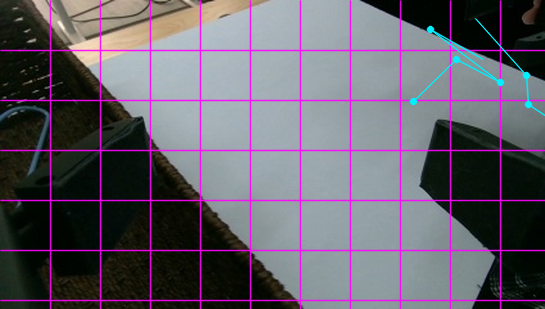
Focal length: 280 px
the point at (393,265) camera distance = 24.4 centimeters
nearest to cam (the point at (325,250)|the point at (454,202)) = the point at (454,202)
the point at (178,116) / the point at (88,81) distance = 14.6 centimeters
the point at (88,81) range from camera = 18.7 centimeters
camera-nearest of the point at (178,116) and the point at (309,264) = the point at (309,264)
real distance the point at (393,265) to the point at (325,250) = 6.1 centimeters
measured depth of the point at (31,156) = 27.6 centimeters
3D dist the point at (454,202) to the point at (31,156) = 35.3 centimeters
